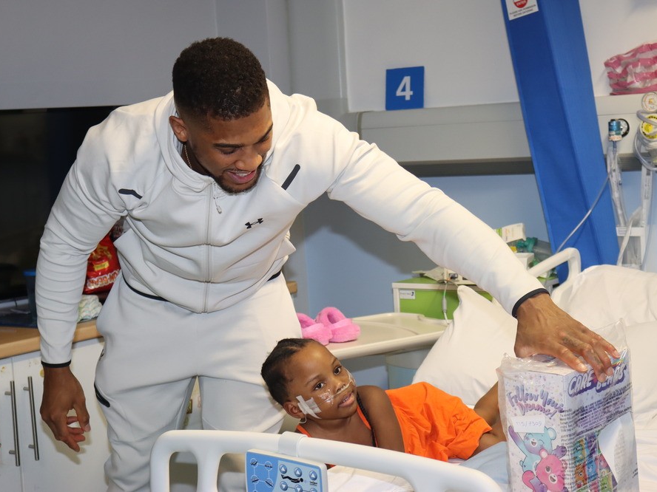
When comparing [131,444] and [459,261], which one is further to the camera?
[131,444]

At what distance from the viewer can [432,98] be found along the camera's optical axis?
355 centimetres

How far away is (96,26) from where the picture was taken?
3475 mm

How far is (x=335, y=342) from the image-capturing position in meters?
2.90

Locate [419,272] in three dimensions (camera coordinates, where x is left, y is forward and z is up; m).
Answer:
(-0.38, 3.40, -0.11)

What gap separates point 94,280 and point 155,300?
98cm

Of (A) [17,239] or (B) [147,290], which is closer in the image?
(B) [147,290]

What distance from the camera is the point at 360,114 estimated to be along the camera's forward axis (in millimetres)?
3649

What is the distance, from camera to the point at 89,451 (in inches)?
115

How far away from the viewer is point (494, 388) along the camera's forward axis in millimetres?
2501

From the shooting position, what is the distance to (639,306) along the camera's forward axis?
270 cm

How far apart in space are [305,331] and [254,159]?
1293 millimetres

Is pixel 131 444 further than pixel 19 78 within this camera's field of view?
No

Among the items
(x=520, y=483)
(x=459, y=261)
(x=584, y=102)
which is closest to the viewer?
(x=520, y=483)

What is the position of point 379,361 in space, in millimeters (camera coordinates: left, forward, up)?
(-240, 3924, -549)

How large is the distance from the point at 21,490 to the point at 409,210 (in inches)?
69.3

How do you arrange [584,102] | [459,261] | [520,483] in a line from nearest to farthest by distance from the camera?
[520,483] → [459,261] → [584,102]

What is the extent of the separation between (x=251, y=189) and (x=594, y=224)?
1.53m

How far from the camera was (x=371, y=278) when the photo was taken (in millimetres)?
3934

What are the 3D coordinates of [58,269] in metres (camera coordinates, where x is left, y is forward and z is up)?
(0.67, 2.05, -0.06)

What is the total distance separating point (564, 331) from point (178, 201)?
90 centimetres

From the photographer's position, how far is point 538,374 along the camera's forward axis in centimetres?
141

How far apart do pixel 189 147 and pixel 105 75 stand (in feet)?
6.12
